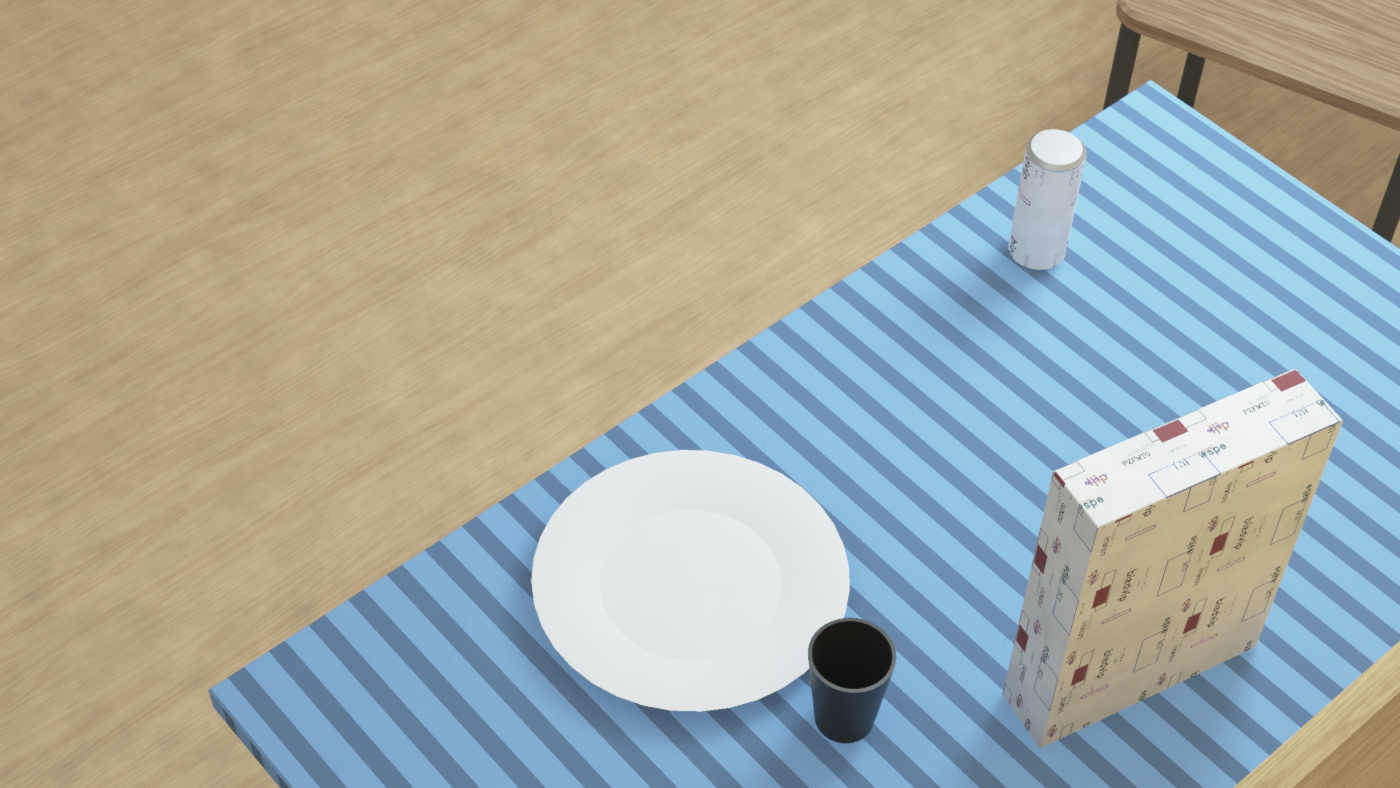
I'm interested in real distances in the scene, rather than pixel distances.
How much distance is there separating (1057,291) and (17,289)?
1646mm

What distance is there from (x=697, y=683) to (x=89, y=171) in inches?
71.26

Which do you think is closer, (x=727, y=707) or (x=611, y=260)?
(x=727, y=707)

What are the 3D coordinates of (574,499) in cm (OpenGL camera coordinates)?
(-10.4, -8.8, -175.8)

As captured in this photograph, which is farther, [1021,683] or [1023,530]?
[1023,530]

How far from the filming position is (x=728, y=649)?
5.507 ft

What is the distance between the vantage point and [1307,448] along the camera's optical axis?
1476 mm

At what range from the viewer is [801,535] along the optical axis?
1.742 m

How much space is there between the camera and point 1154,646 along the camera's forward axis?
1594mm

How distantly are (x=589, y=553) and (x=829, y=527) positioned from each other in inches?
7.80

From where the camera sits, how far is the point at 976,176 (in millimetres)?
3138

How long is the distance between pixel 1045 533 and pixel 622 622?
378 millimetres

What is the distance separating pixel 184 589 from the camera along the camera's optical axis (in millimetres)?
2646

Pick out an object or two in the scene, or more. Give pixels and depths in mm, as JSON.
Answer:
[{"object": "plate", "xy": [689, 580], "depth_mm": 1721}, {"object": "cup", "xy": [849, 666], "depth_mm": 1632}]

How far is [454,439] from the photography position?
2805 mm

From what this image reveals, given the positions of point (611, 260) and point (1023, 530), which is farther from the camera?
point (611, 260)

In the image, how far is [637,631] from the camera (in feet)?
5.539

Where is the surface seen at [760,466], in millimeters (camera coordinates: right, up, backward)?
(51, -61, -1782)
